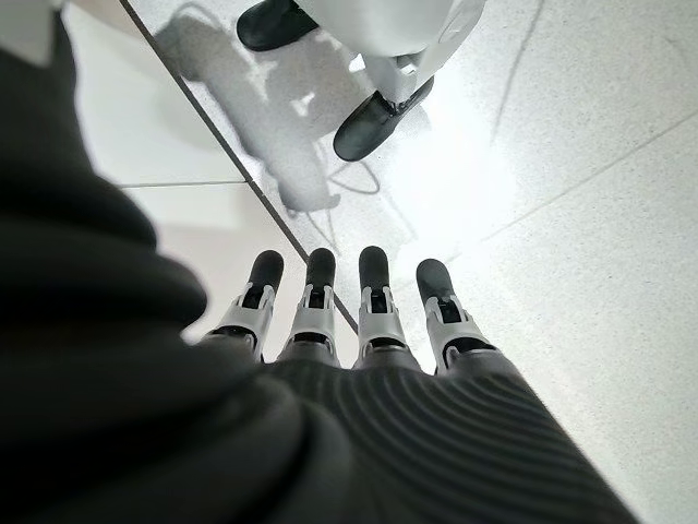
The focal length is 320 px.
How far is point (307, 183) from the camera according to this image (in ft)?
1.91

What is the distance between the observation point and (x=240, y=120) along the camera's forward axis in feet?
1.88

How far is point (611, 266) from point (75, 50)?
780 mm

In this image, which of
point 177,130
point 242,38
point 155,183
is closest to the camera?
point 155,183

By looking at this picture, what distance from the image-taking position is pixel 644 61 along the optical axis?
462 millimetres

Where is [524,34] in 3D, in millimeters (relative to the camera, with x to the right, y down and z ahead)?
(302, -341, 482)

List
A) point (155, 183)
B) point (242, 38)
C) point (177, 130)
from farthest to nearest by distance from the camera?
point (242, 38) → point (177, 130) → point (155, 183)

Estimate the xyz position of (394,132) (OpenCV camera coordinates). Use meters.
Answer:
(0.122, -0.218, 0.543)

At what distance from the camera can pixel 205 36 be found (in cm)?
55.0

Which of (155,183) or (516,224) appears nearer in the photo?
(155,183)

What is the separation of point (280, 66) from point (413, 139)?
0.25 meters

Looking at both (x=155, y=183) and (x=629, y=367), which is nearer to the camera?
(x=155, y=183)

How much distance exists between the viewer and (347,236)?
59.4 cm

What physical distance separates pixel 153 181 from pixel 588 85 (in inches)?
24.23

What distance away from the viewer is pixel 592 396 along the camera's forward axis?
588mm

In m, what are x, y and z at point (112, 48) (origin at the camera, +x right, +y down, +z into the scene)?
(-0.240, -0.248, 0.374)

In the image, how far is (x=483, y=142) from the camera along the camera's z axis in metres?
0.53

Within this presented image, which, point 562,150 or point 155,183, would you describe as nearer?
point 155,183

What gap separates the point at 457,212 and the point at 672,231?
1.095ft

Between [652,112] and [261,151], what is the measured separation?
0.61m

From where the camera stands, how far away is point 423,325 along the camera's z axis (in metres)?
0.61

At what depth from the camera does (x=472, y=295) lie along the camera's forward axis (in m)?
0.58

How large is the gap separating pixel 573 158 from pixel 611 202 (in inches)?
3.72
